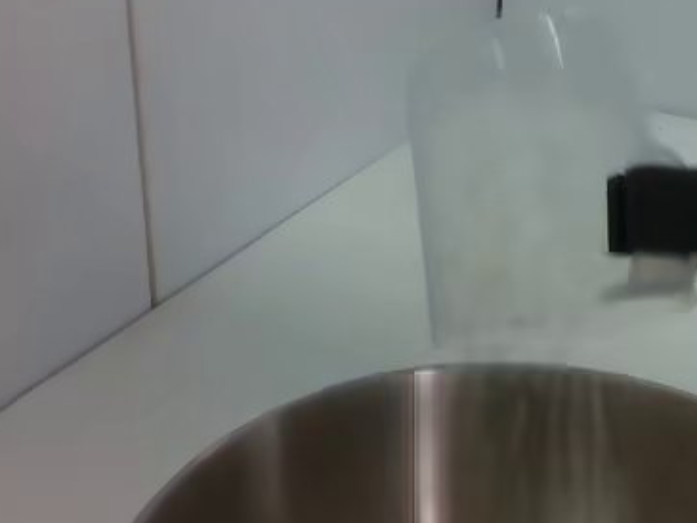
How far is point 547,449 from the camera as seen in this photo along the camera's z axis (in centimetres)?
38.8

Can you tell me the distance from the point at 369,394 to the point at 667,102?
524mm

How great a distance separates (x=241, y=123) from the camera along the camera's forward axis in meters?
0.61

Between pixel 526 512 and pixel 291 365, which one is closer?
pixel 526 512

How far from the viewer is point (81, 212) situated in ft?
1.73

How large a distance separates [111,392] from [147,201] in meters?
0.10

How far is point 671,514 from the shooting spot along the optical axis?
1.231ft

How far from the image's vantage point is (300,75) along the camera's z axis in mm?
651

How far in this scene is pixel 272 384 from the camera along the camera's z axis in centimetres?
53.0

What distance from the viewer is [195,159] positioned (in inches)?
23.17

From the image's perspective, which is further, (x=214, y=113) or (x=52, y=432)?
(x=214, y=113)

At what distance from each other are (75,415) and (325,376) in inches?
4.39

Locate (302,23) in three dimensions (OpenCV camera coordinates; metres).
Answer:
(-0.025, -0.131, 0.637)

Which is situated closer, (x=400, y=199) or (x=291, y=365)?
(x=291, y=365)

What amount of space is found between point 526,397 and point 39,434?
221mm

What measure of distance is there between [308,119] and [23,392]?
23.3cm

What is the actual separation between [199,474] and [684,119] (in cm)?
58.3

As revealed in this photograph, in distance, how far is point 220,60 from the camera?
0.58 m

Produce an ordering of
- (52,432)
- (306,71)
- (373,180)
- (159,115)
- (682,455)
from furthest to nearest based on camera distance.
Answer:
(373,180) > (306,71) > (159,115) > (52,432) > (682,455)

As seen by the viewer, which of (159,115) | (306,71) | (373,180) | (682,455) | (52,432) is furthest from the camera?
(373,180)

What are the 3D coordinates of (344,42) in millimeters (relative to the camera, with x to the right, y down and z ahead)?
(-2, -129, 682)

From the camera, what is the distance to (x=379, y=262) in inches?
24.92

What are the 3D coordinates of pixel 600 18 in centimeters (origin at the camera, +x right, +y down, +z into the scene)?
(17.9, -17.4, 82.2)
